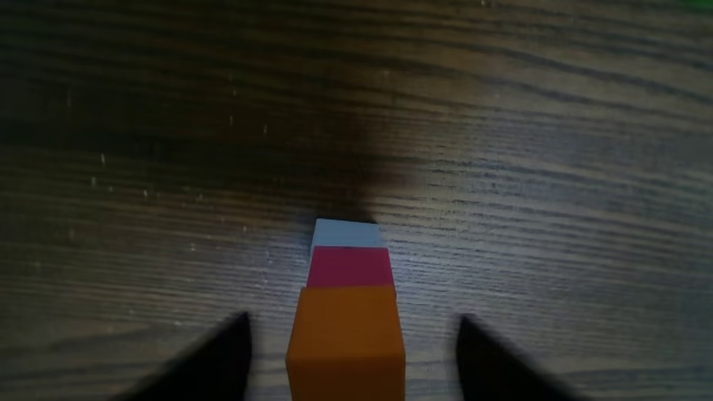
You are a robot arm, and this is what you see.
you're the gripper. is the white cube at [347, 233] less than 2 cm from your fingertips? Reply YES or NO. NO
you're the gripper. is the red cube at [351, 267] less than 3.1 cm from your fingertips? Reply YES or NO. YES
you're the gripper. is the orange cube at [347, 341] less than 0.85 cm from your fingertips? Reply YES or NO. NO
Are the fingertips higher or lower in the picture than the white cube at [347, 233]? lower
